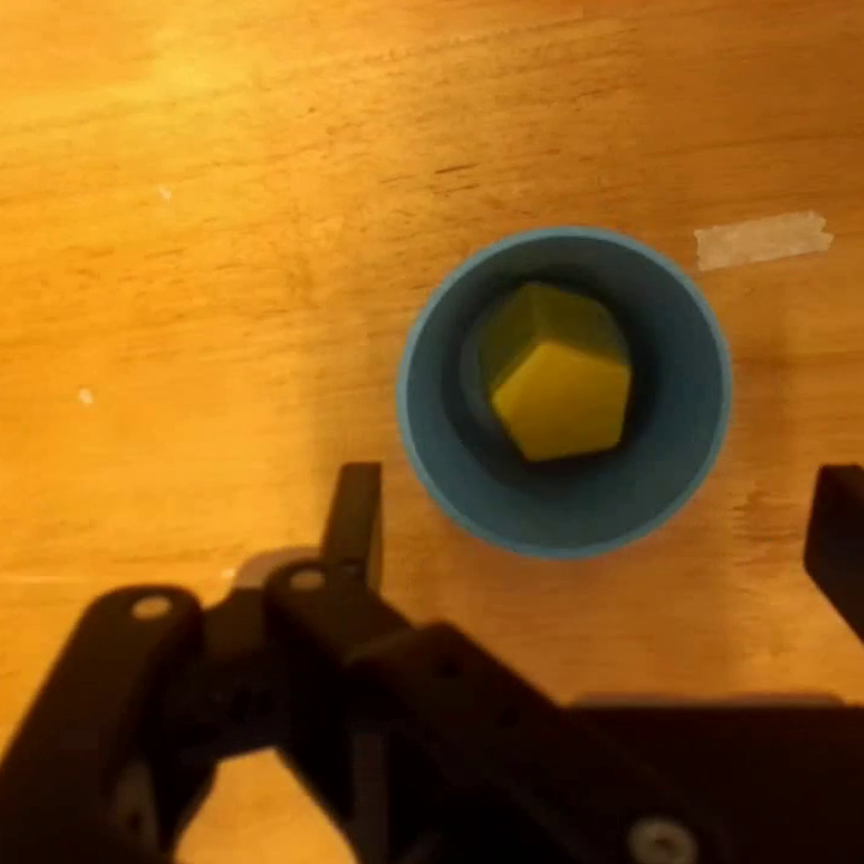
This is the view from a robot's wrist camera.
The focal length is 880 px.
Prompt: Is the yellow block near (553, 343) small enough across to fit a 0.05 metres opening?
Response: Yes.

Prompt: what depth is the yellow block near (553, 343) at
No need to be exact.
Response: 22 centimetres.

